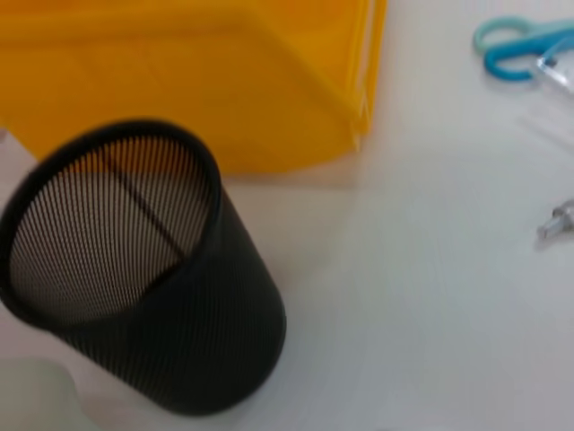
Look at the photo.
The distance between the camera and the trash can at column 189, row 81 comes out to 24.3 cm.
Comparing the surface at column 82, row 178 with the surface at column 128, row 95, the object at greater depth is the surface at column 128, row 95.
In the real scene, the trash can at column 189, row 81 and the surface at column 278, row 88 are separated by 4.0 cm, point to point.
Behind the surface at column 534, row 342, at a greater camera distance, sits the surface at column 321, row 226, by 5.2 cm.
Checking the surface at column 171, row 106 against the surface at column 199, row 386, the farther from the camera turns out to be the surface at column 171, row 106.
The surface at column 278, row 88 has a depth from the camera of 23.9 cm.
